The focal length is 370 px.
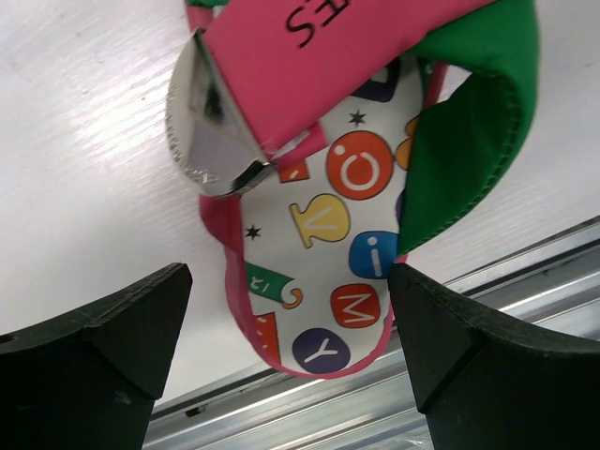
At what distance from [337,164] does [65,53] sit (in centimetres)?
12.5

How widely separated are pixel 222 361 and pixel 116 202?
0.345 ft

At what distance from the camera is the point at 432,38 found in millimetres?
82

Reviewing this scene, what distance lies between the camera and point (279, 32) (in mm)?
89

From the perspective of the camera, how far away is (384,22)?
0.261 ft

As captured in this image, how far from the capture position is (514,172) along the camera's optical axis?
17.7 cm

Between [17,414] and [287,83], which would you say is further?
[287,83]

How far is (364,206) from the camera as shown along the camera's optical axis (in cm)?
14.2

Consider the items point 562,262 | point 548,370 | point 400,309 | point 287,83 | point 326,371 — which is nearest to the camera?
point 548,370

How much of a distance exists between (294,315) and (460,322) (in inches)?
3.39

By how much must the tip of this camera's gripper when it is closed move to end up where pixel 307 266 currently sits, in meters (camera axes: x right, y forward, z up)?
(0.008, 0.002, 0.001)

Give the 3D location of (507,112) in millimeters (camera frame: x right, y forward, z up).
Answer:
(51, 90, 29)

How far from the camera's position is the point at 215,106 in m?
0.101

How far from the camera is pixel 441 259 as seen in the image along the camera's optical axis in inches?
7.57

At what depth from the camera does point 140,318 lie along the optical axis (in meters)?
0.107

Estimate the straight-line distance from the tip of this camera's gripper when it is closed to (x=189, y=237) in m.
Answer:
0.063

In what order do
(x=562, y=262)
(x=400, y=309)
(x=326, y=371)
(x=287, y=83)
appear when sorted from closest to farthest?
(x=287, y=83), (x=400, y=309), (x=326, y=371), (x=562, y=262)

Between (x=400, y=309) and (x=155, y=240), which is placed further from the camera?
(x=155, y=240)

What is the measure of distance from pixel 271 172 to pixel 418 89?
0.069 m

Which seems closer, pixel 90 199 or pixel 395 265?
pixel 395 265

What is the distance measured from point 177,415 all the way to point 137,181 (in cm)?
15.2

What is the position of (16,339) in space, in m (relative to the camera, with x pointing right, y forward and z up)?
(-0.059, 0.075, -0.023)

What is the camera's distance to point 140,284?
0.118 meters

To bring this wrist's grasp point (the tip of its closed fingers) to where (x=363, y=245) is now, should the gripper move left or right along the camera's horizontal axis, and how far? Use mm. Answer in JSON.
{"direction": "right", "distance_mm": 30}

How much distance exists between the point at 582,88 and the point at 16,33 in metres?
0.246

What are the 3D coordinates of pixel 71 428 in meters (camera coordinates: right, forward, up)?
(-0.049, 0.076, -0.042)

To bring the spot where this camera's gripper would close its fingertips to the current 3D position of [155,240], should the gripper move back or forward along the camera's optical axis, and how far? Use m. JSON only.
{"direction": "forward", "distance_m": 0.035}
